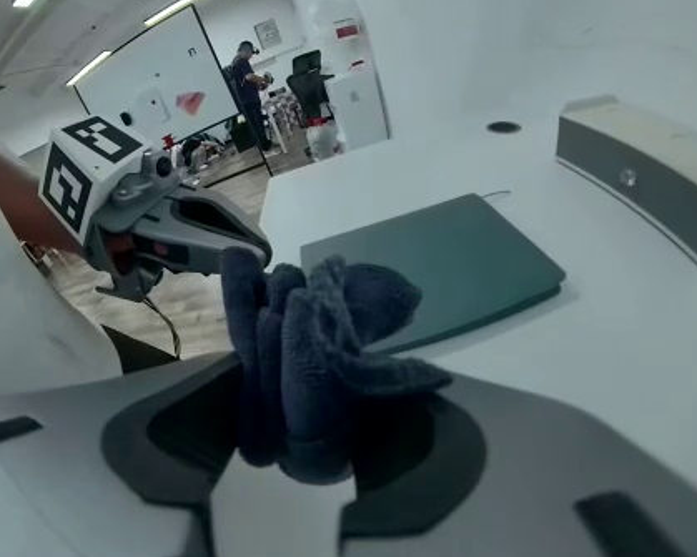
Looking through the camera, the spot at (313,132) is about 1.917 m away.
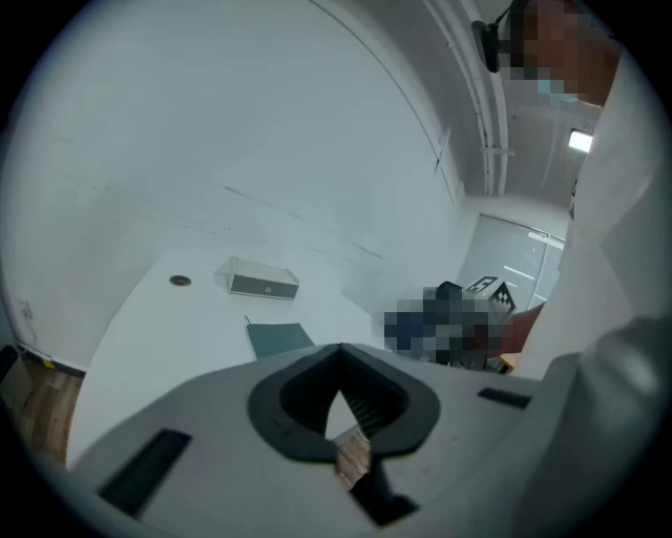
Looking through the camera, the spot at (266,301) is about 0.514 m away.
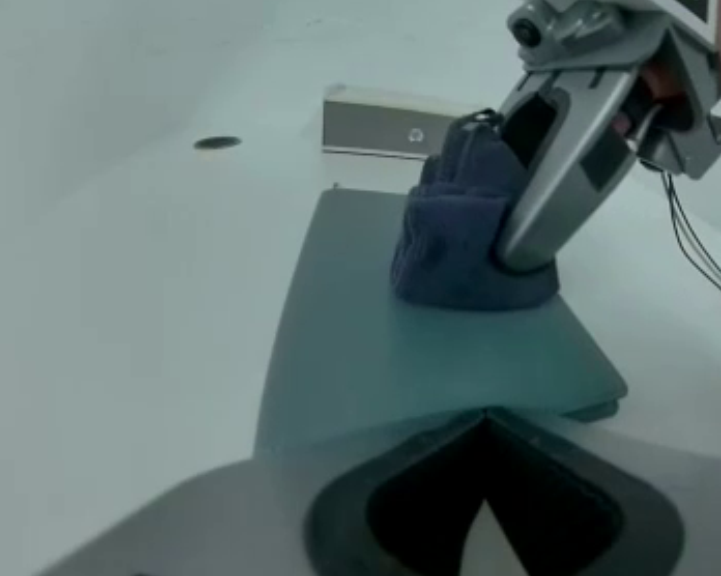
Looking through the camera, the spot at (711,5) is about 0.039 m away.
